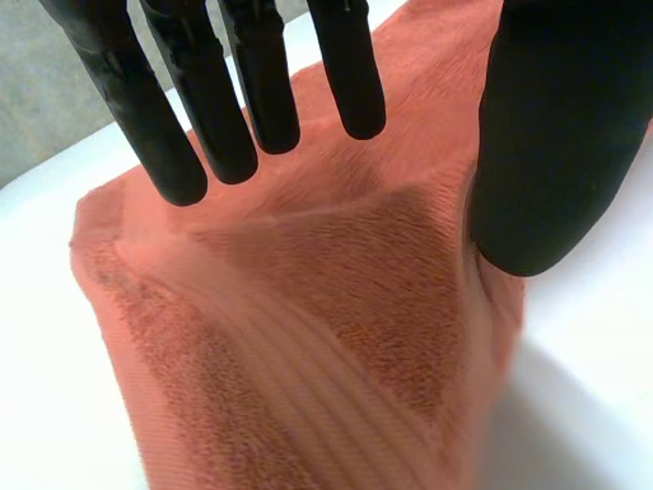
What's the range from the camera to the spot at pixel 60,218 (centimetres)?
around 43.2 centimetres
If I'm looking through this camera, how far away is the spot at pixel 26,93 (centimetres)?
around 59.9 centimetres
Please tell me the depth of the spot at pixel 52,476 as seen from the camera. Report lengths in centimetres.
around 19.2 centimetres
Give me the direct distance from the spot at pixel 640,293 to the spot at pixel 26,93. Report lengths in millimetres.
around 671 millimetres
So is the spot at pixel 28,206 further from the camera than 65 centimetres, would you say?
nope
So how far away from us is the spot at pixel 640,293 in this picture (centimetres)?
around 15.9 centimetres
